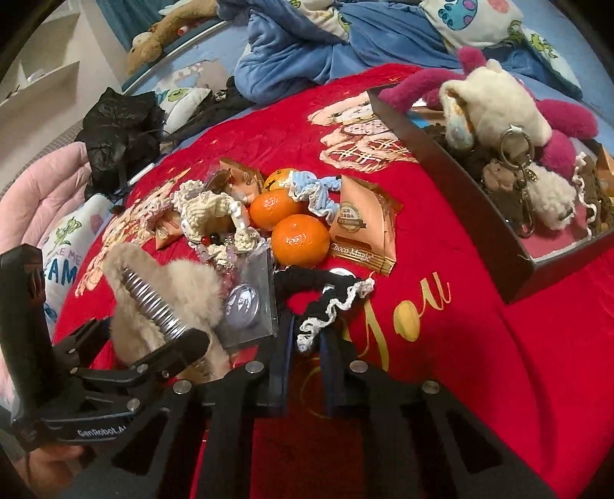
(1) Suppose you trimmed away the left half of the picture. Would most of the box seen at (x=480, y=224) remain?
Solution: Yes.
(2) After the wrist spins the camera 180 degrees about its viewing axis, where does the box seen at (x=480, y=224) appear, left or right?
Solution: Left.
